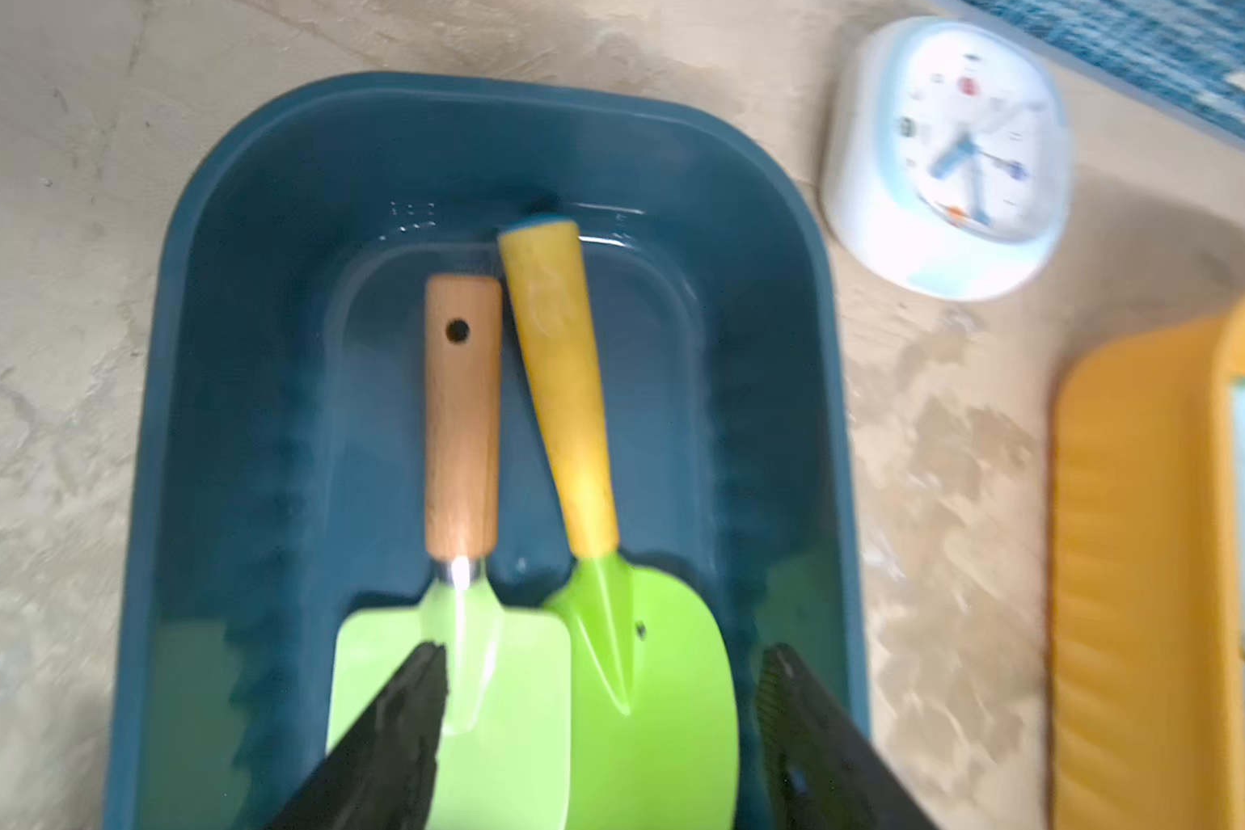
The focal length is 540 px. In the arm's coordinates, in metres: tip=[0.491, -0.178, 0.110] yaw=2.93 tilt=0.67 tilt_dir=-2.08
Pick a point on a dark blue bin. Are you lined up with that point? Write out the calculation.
Dark blue bin: at (237, 313)
Spot straight below the gripper: (552, 567)
Error right in the image ≈ -0.085 m
Error up in the image ≈ 0.068 m
Image right, in the arm's axes = (cos(yaw), sin(yaw)) = (cos(2.93), sin(2.93)) = (-0.978, 0.210)
Image up, in the arm's axes = (-sin(yaw), cos(yaw)) = (-0.210, -0.978)
Move = error right · image right + error up · image up = -0.085 · (-0.978, 0.210) + 0.068 · (-0.210, -0.978) = (0.069, -0.084) m
Target = tip + move = (0.491, -0.178) + (0.069, -0.084) = (0.560, -0.262) m
Length of the move = √(0.069² + (-0.084)²) = 0.109 m
Lined up (within 0.02 m)? 0.109 ≥ 0.02, so no
